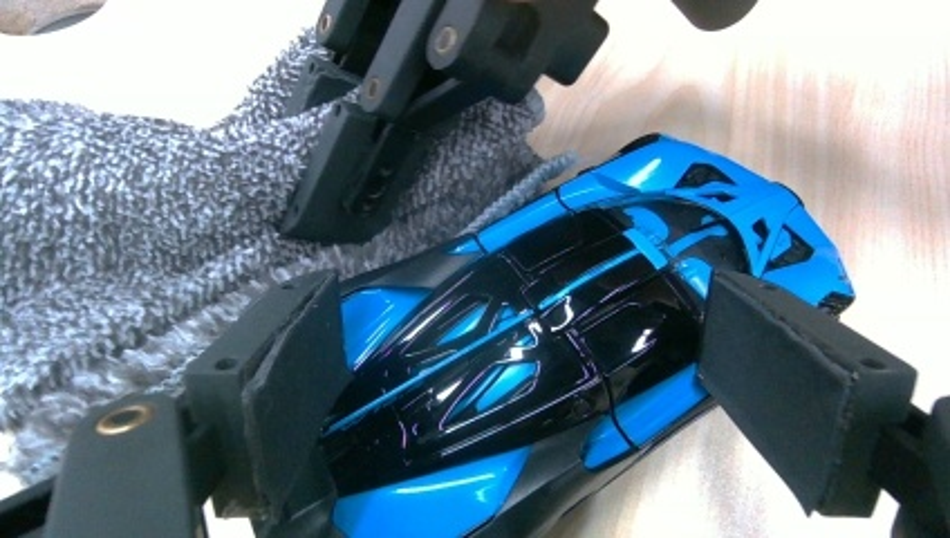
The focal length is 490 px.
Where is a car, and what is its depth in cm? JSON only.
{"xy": [523, 332], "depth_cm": 9.8}
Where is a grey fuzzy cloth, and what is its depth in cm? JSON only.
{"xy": [144, 252], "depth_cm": 11.0}
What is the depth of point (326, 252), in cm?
12.4
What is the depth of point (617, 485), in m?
0.11
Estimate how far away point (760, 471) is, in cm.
11.4
